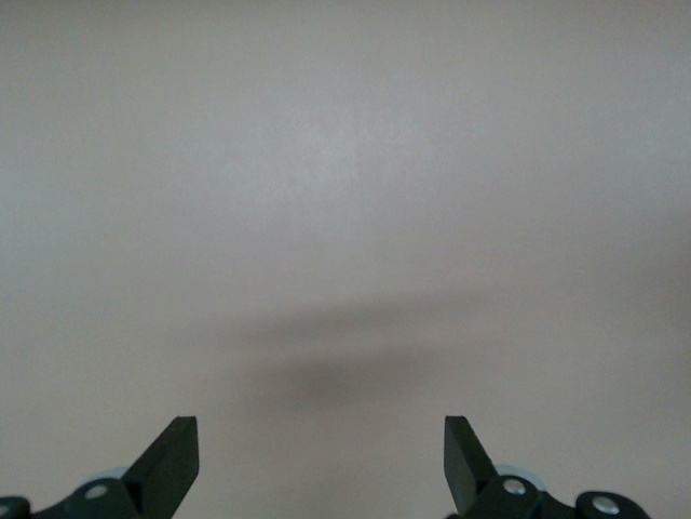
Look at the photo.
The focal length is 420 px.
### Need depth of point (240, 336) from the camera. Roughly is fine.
about 52 cm

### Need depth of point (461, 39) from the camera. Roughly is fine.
about 49 cm

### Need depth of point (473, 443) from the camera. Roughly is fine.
about 13 cm

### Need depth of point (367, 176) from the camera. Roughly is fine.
about 50 cm

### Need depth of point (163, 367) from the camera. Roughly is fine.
about 52 cm

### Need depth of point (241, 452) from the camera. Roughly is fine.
about 54 cm

